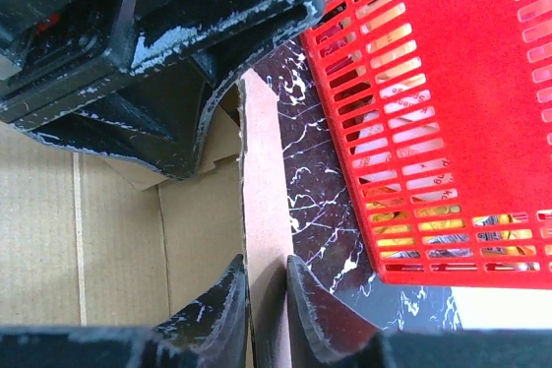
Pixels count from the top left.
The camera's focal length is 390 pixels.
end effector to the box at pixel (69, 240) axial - 25 mm
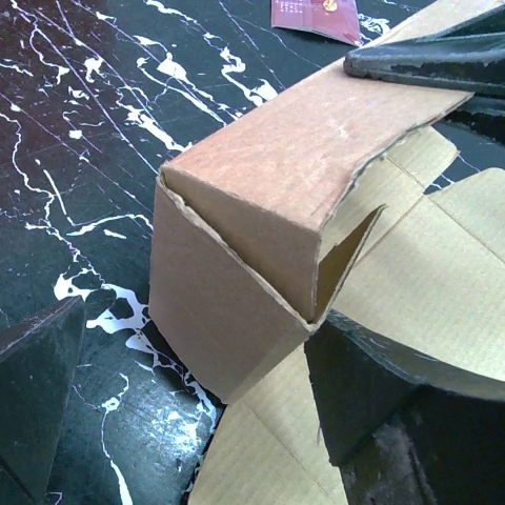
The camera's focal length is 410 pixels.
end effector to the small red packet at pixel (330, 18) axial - 251 mm
